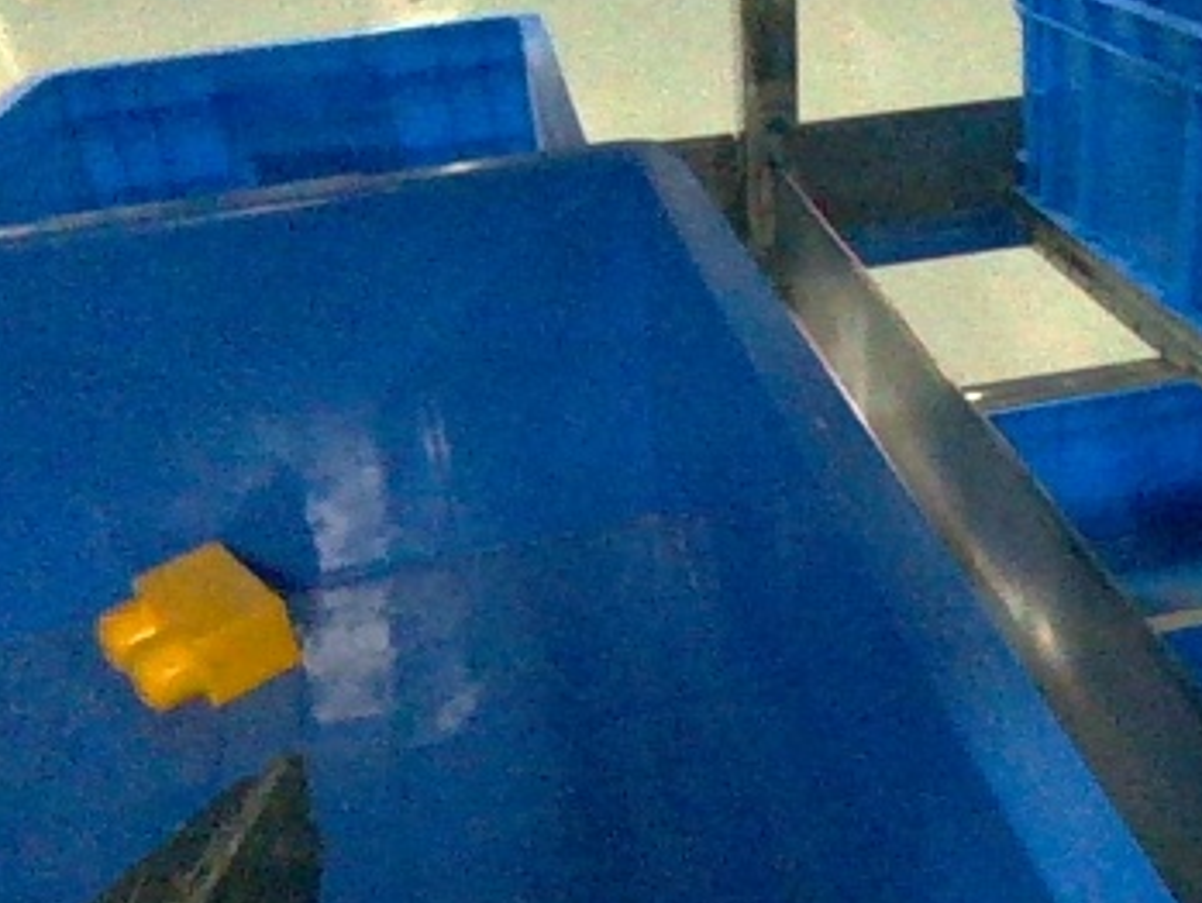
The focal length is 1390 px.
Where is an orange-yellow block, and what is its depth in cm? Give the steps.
Pixel: (204, 628)
Endpoints: (121, 670), (275, 592)
Span in the image = √((275 − 121)² + (670 − 592)²) = 173 px
Physical span ≈ 6.2 cm
Depth = focal length × physical span / span in the image = 1390 × 6.2 / 173 = 49.8 cm
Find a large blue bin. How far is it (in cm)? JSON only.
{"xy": [380, 101], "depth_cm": 91.3}
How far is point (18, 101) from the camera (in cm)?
81.1
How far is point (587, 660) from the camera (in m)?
0.534
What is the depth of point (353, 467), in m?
0.565
